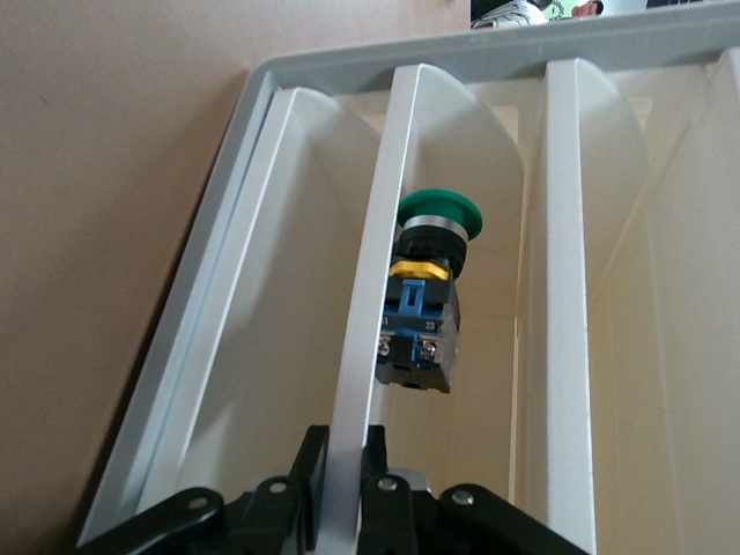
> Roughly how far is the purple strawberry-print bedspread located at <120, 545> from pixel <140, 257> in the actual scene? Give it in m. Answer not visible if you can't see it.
not visible
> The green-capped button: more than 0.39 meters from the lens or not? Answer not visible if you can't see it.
No.
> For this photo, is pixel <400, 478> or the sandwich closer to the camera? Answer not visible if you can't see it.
not visible
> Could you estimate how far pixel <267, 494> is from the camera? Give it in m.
Approximately 0.114 meters.
